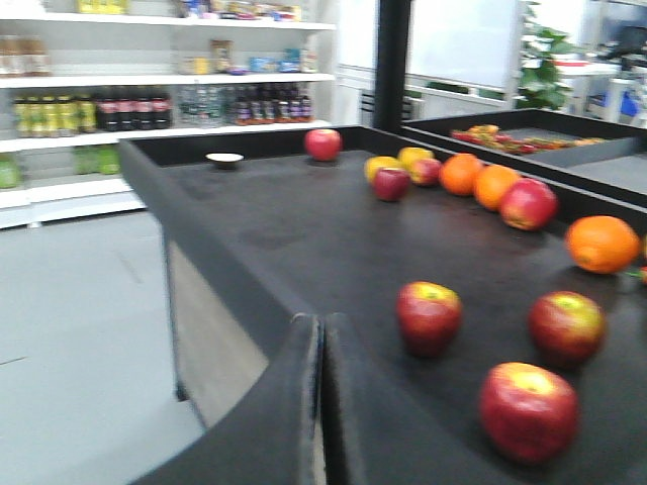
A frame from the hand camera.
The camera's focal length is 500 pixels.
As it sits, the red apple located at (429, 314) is 3.3 inches tall.
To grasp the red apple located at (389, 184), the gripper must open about 3.1 inches.
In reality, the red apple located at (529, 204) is 3.8 inches wide.
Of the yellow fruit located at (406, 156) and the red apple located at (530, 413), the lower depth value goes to the red apple.
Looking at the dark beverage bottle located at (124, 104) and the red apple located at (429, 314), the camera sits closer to the red apple.
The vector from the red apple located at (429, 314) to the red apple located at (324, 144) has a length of 34.2 inches.
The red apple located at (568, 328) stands 3.4 inches high.
